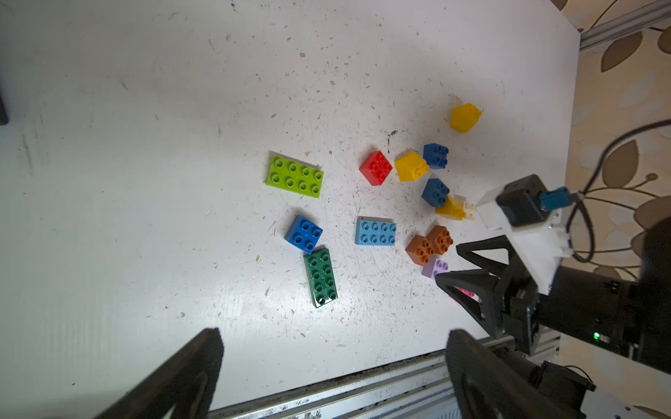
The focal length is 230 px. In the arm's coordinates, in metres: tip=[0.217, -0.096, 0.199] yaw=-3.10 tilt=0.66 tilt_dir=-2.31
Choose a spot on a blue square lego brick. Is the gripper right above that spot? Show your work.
Blue square lego brick: at (304, 233)
Going straight down, the gripper lands at: (253, 255)
Error right in the picture ≈ 0.053 m
Error up in the picture ≈ 0.023 m
Picture right, in the arm's axes = (cos(yaw), sin(yaw)) = (cos(-3.10), sin(-3.10)) = (-0.999, -0.042)
Picture up, in the arm's axes = (-sin(yaw), cos(yaw)) = (0.042, -0.999)
Move = error right × picture right + error up × picture up = 0.053 × (-0.999, -0.042) + 0.023 × (0.042, -0.999) = (-0.052, -0.025) m
Target = tip + move = (0.217, -0.096) + (-0.052, -0.025) = (0.165, -0.121) m
Distance to move = √((-0.052)² + (-0.025)²) = 0.058 m
Lined up (within 0.02 m)? 0.058 ≥ 0.02, so no
